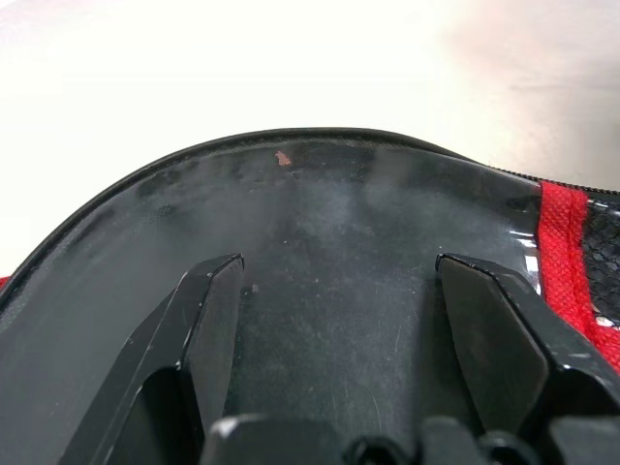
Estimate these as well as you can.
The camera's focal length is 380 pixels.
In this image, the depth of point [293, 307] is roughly 10.5 centimeters.
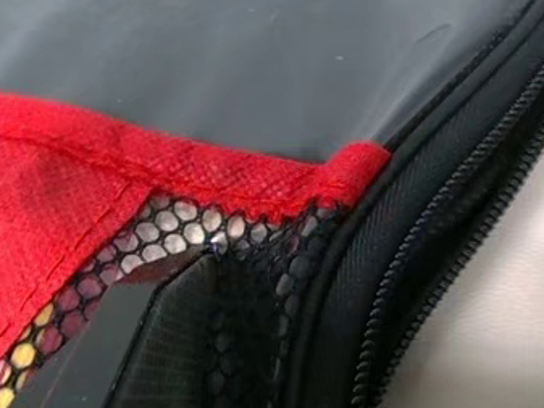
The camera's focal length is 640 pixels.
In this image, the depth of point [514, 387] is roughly 9.6 centimeters.
